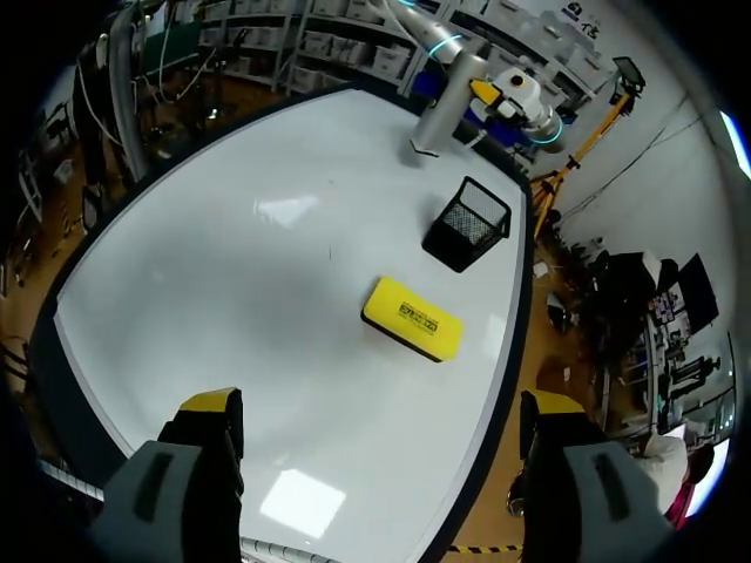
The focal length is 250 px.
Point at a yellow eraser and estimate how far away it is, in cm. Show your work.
Position in the image: (397, 311)
Edges: (371, 296), (458, 347)
Size in the image = √((458 − 371)² + (347 − 296)²) = 101 px
Actual size ≈ 11.5 cm
Depth = focal length × actual size / size in the image = 250 × 11.5 / 101 = 28.5 cm
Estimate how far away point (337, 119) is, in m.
0.437
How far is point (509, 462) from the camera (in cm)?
99.6
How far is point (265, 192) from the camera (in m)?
0.295
